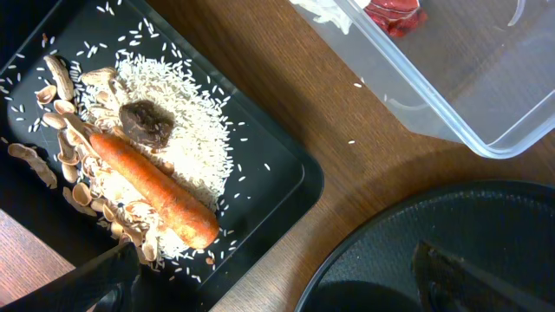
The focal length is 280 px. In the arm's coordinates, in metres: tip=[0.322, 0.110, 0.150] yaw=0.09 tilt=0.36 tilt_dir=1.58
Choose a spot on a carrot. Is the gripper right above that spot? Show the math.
Carrot: pixel (153, 187)
Going straight down, the gripper lands at: (272, 178)
Offset right in the picture ≈ -0.096 m
Offset up in the picture ≈ -0.004 m
Picture right, in the arm's axes = (cos(yaw), sin(yaw)) = (cos(0.09), sin(0.09)) = (0.996, 0.090)
Picture up, in the arm's axes = (-sin(yaw), cos(yaw)) = (-0.090, 0.996)
Move = offset right × picture right + offset up × picture up = -0.096 × (0.996, 0.090) + (-0.004) × (-0.090, 0.996) = (-0.095, -0.013) m
Target = tip + move = (0.322, 0.110) + (-0.095, -0.013) = (0.227, 0.097) m
Length of the move = √((-0.095)² + (-0.013)²) = 0.096 m
Lined up (within 0.02 m)? 0.096 ≥ 0.02, so no
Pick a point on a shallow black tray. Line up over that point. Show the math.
Shallow black tray: pixel (286, 165)
Going straight down, the gripper lands at: (272, 178)
Offset right in the picture ≈ 0.012 m
Offset up in the picture ≈ 0.012 m
Picture right, in the arm's axes = (cos(yaw), sin(yaw)) = (cos(0.09), sin(0.09)) = (0.996, 0.090)
Picture up, in the arm's axes = (-sin(yaw), cos(yaw)) = (-0.090, 0.996)
Move = offset right × picture right + offset up × picture up = 0.012 × (0.996, 0.090) + 0.012 × (-0.090, 0.996) = (0.011, 0.013) m
Target = tip + move = (0.322, 0.110) + (0.011, 0.013) = (0.333, 0.123) m
Length of the move = √(0.011² + 0.013²) = 0.017 m
Lined up already (within 0.02 m)? 0.017 < 0.02, so yes
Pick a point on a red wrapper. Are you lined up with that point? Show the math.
Red wrapper: pixel (395, 13)
Going straight down, the gripper lands at: (272, 178)
Offset right in the picture ≈ 0.097 m
Offset up in the picture ≈ 0.138 m
Picture right, in the arm's axes = (cos(yaw), sin(yaw)) = (cos(0.09), sin(0.09)) = (0.996, 0.090)
Picture up, in the arm's axes = (-sin(yaw), cos(yaw)) = (-0.090, 0.996)
Move = offset right × picture right + offset up × picture up = 0.097 × (0.996, 0.090) + 0.138 × (-0.090, 0.996) = (0.084, 0.146) m
Target = tip + move = (0.322, 0.110) + (0.084, 0.146) = (0.406, 0.256) m
Length of the move = √(0.084² + 0.146²) = 0.168 m
Lined up (within 0.02 m)? 0.168 ≥ 0.02, so no
